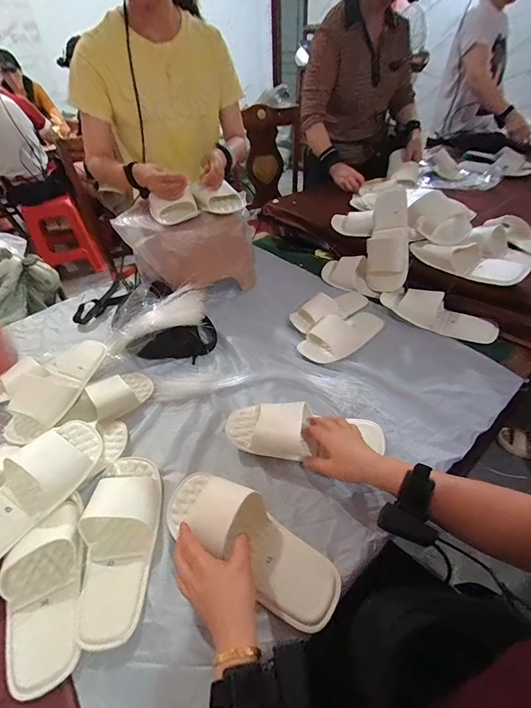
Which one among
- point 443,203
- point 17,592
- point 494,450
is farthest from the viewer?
point 494,450

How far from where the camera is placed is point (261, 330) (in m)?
0.859

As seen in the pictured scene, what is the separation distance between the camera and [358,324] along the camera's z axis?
2.706 feet

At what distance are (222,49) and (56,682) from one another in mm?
1288

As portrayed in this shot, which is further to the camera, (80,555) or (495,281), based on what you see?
(495,281)

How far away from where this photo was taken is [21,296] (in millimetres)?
1156

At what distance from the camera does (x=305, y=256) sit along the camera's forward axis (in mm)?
1145

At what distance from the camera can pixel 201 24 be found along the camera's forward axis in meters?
0.841

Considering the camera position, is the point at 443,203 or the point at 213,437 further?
the point at 443,203

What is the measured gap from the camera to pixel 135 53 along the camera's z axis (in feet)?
2.686

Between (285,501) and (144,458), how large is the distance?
25.1cm

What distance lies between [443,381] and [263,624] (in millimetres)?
538

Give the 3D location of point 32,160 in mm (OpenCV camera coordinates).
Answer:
(-1327, -1106, 1949)

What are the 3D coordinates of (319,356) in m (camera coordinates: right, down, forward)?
(0.119, 0.006, 0.761)

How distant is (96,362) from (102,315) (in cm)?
26.5

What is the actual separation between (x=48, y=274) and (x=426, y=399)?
1403mm

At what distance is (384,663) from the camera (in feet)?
1.232

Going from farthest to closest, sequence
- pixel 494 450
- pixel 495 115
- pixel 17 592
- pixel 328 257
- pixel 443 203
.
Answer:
pixel 495 115
pixel 494 450
pixel 328 257
pixel 443 203
pixel 17 592

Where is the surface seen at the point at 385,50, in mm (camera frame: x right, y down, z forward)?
(415, -1048, 1179)

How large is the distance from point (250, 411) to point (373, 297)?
1.663 feet

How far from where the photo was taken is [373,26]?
1.113 metres

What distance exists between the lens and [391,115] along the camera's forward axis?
1320mm
